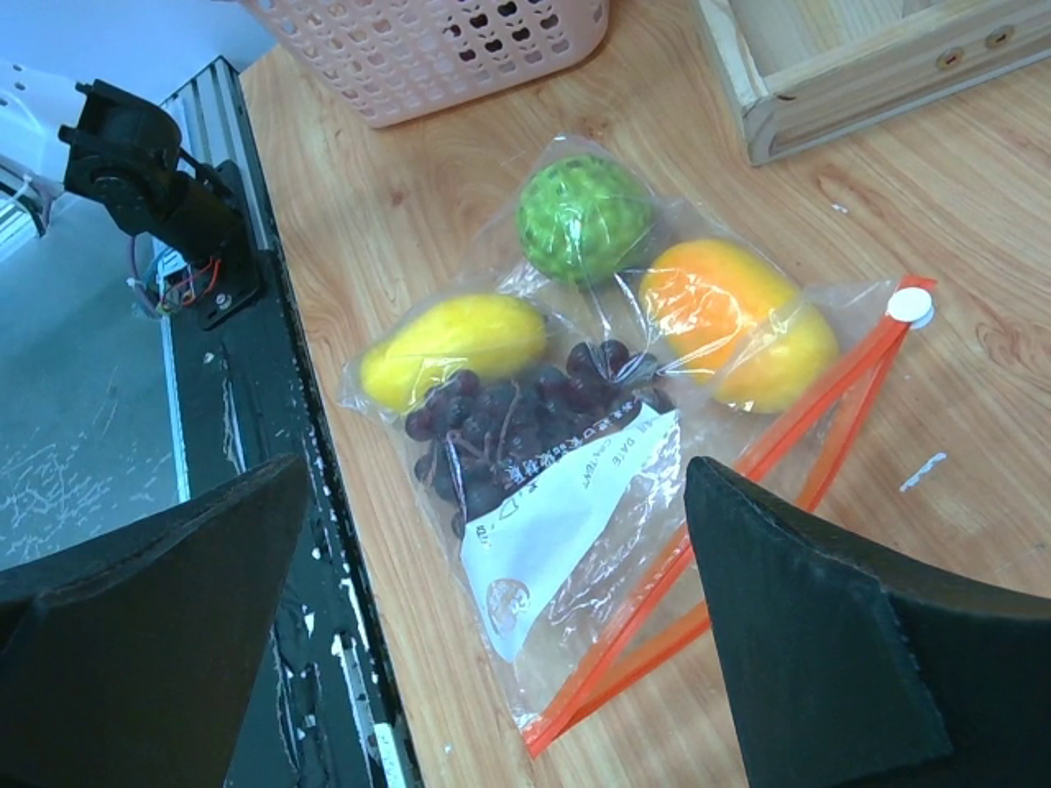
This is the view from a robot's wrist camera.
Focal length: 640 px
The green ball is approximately 7.7 cm in width.
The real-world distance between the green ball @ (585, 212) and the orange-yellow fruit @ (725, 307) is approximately 9.6 cm.
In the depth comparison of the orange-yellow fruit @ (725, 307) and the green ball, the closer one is the orange-yellow fruit.
